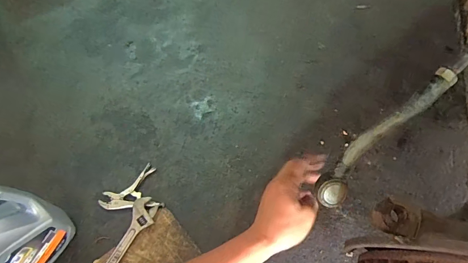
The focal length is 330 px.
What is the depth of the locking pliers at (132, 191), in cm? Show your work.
Opposite edges: (98, 203), (161, 203)
Actual size parallel to the image plane ≈ 17.7 cm
Size in pixels = 161 - 98 = 63 px
Depth = focal length · actual size / size in pixels = 330 · 17.7 / 63 = 92.7 cm
